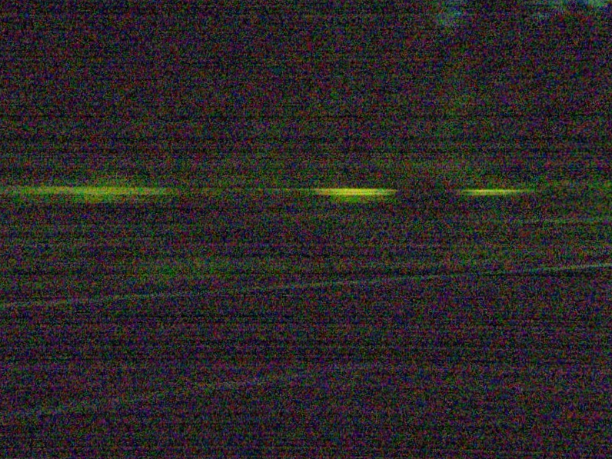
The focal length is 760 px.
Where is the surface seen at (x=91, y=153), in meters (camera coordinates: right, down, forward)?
(-10.34, -3.51, 35.51)

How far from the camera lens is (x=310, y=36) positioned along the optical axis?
42.5 metres

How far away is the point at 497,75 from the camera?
5688 centimetres

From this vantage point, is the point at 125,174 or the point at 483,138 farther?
the point at 483,138

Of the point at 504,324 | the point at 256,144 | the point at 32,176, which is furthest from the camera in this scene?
the point at 256,144

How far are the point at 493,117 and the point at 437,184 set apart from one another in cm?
3423

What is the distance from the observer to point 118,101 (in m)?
34.8

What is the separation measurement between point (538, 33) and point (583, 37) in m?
3.98

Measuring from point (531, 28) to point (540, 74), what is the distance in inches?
132

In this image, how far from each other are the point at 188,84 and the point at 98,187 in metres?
7.72

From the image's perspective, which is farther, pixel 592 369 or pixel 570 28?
pixel 570 28

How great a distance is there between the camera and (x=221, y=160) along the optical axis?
127ft

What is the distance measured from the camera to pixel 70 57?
34.8 meters

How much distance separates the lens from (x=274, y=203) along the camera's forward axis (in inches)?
540

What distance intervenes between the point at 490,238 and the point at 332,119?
29.1 m

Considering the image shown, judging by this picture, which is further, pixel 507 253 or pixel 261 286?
pixel 507 253

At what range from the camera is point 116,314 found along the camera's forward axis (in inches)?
321

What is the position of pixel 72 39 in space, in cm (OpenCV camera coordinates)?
(-1028, -804, 3207)

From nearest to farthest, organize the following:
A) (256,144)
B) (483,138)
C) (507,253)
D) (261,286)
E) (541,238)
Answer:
(261,286) → (507,253) → (541,238) → (256,144) → (483,138)

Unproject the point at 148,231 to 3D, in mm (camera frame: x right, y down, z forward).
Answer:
(-2434, 32, 11523)

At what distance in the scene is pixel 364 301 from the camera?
977 centimetres

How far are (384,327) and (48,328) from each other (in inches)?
133

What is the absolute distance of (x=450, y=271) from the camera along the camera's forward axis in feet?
43.0
